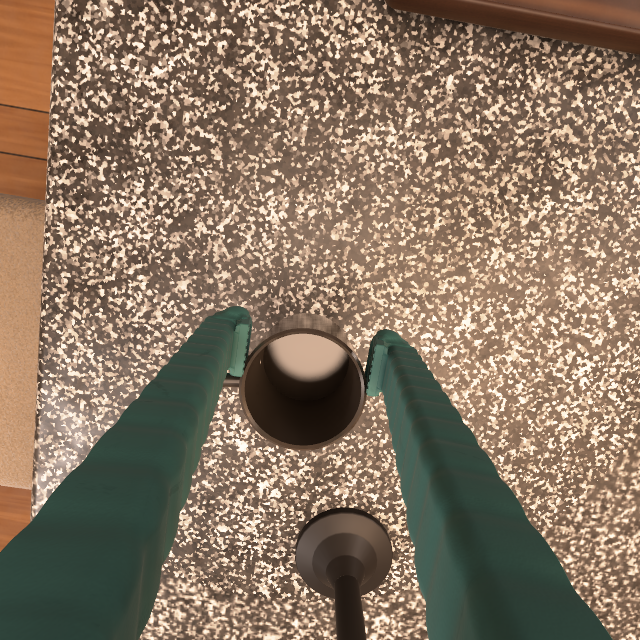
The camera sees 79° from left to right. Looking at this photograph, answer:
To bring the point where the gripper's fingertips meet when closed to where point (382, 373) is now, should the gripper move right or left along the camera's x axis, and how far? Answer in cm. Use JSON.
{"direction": "right", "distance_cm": 5.2}

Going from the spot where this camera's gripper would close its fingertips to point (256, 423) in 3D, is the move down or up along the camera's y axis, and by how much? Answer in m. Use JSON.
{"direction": "down", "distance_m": 0.052}

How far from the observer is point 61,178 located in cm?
42.9

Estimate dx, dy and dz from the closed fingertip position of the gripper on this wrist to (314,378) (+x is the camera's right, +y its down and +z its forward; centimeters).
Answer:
(0.3, 3.2, 6.3)

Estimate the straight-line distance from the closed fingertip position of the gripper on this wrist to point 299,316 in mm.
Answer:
43

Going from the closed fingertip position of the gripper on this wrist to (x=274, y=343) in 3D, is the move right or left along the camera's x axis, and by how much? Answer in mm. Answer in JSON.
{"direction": "left", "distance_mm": 34}

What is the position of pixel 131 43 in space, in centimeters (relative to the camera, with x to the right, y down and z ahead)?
(-19.8, -29.1, 40.8)

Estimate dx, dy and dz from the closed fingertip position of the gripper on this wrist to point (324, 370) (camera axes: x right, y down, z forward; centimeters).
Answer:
(1.3, 2.4, 6.1)

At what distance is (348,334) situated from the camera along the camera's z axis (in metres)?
0.460

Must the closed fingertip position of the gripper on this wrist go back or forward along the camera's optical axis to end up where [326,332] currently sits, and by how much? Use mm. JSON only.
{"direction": "back", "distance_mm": 30}

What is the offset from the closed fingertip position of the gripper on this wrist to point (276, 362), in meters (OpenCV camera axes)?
(-0.032, 0.017, 0.060)

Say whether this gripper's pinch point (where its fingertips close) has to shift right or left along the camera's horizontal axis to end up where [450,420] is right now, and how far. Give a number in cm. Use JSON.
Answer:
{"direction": "right", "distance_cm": 6.0}

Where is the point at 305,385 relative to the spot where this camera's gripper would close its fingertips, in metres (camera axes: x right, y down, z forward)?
(-0.005, 0.039, 0.064)

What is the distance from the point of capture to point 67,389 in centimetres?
46.8

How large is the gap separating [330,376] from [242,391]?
109 millimetres

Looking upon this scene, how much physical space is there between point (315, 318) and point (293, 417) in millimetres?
86

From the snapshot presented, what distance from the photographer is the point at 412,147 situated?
1.400 ft

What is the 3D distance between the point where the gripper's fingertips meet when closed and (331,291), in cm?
16.1

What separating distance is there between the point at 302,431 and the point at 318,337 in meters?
0.089

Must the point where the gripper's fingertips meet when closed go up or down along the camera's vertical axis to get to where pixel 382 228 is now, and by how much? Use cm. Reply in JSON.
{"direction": "up", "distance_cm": 12.7}
